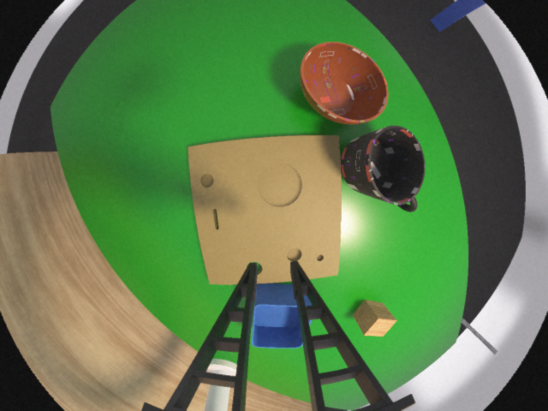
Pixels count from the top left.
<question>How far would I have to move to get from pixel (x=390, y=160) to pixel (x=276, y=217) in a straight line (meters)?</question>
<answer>0.18</answer>
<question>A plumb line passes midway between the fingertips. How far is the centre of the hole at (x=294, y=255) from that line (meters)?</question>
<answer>0.05</answer>
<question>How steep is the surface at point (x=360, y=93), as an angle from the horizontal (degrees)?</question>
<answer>55</answer>
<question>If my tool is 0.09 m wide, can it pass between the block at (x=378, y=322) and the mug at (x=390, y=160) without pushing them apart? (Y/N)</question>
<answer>Y</answer>
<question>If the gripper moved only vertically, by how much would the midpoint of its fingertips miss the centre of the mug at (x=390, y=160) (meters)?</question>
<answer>0.16</answer>
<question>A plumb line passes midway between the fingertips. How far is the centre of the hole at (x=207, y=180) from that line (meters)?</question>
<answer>0.10</answer>
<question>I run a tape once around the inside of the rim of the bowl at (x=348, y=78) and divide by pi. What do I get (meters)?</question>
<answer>0.10</answer>
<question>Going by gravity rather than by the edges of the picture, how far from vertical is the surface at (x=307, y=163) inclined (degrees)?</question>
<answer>90</answer>
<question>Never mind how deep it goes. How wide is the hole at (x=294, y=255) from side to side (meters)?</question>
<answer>0.02</answer>
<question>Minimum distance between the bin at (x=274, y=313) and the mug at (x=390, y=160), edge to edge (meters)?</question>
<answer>0.16</answer>
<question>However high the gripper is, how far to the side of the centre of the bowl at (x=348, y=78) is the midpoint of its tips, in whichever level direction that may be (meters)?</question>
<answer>0.20</answer>
